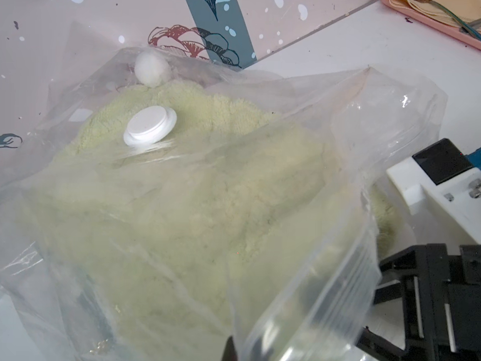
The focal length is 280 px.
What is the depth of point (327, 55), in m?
0.487
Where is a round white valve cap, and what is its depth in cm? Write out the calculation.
Location: (152, 124)
Opposite edges: (123, 138), (175, 113)
Size in pixels = sqrt((175 - 123)^2 + (138 - 113)^2) = 58 px
True size ≈ 5.8 cm
Depth = focal length * true size / size in pixels = 280 * 5.8 / 58 = 28.0 cm
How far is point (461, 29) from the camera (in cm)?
42.2
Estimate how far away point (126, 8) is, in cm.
46.1
